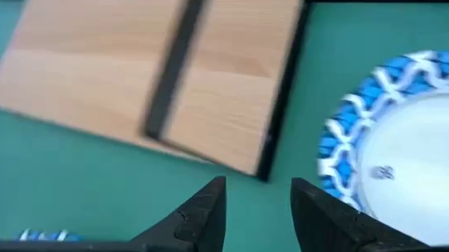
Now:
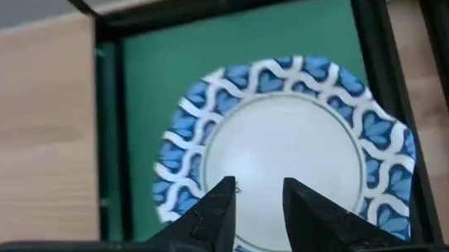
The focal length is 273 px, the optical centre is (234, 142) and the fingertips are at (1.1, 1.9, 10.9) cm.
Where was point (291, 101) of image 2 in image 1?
out of view
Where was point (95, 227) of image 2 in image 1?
[258, 155]
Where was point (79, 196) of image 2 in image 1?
[251, 124]
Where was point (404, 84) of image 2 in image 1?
out of view
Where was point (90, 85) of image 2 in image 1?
[289, 32]
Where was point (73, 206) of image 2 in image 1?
[246, 132]
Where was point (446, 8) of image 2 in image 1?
out of view
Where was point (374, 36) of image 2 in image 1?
out of view
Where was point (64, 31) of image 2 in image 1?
out of view
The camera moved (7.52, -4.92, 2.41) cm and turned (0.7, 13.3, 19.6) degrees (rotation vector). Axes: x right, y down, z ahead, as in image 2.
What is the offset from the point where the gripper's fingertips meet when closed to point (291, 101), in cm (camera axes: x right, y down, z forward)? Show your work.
Same point in image 1: out of view, so can't triangulate
Depth by eye ≈ 22.5 cm
Right of the camera = (x - centre x) × depth / focal length = (291 - 234) × 22.5 / 273 = 4.7 cm
Down from the camera = (y - centre y) × depth / focal length = (101 - 142) × 22.5 / 273 = -3.4 cm
From the fingertips = (right, down, depth) - fingertips = (4.7, -3.4, 22.5) - (1.1, 1.9, 10.9) = (3.6, -5.3, 11.6) cm
Would the fingertips close on that exact spot? no
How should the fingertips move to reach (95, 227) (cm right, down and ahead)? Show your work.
Same point in image 1: (258, 155)
Lens distortion: small
With the camera's turn undone = (258, 155) rotated by (-0.7, -13.3, -19.6) degrees = (199, 160)
Shift in x = 199 - 95 = 104 px
Pixels from centre = 199 - 234 = -35 px
Depth = (focal length × move right - pixels from centre × move ahead) / shift = (273 × 7.52 - (-35) × 2.41) / 104 = (2052.96 - (-84.35)) / 104 = 2137.31 / 104 = 20.6 cm
Right of the camera ≈ -10.7 cm
Down from the camera ≈ 6.5 cm
From the fingertips = (right, down, depth) - fingertips = (-10.7, 6.5, 20.6) - (1.1, 1.9, 10.9) = (-11.8, 4.6, 9.7) cm
Would the fingertips close on that exact spot? no
